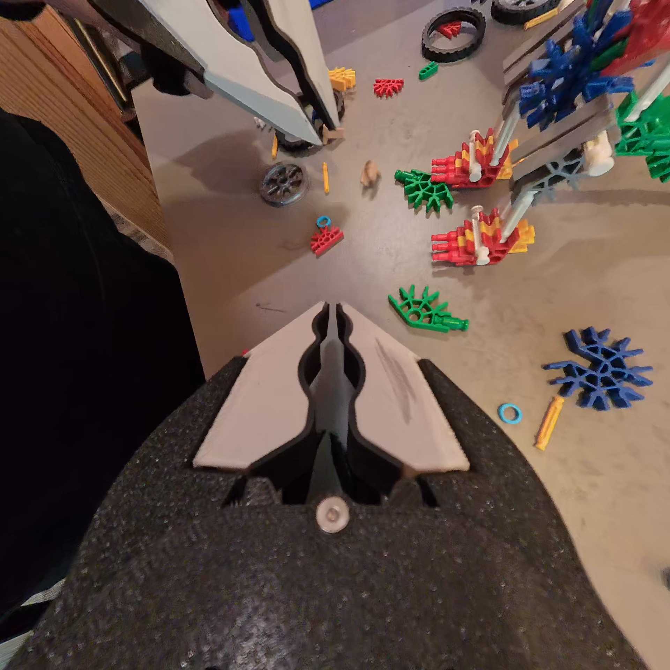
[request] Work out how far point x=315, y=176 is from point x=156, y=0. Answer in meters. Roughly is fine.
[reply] 0.11
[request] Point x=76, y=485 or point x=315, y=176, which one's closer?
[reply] point x=76, y=485
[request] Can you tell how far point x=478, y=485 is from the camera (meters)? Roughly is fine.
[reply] 0.06
